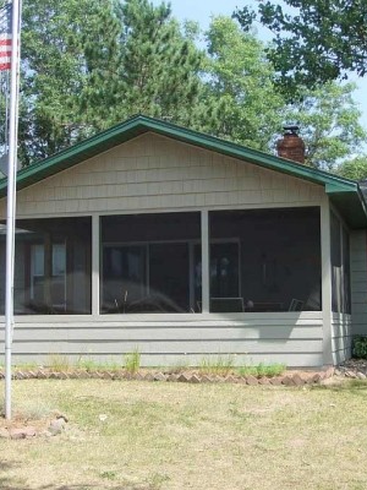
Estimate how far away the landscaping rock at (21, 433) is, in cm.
737.9
